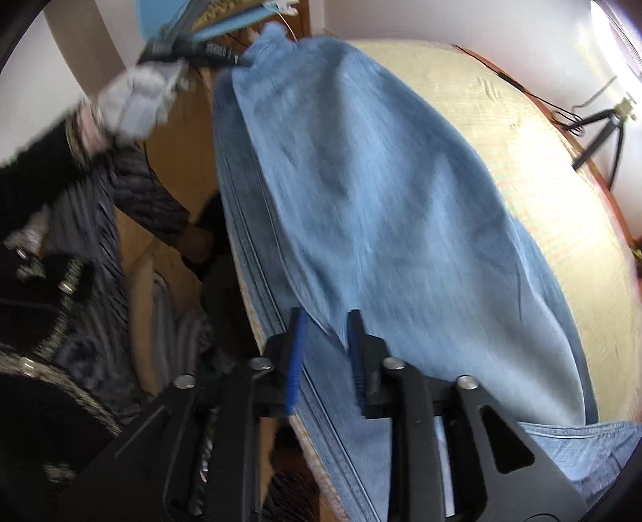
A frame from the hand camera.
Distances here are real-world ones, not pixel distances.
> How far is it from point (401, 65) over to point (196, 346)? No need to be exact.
548mm
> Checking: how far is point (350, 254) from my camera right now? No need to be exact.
172mm
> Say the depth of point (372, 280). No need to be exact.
172mm
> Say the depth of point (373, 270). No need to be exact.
174mm
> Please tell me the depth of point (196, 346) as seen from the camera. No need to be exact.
330mm
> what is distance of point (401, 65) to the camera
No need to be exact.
304mm
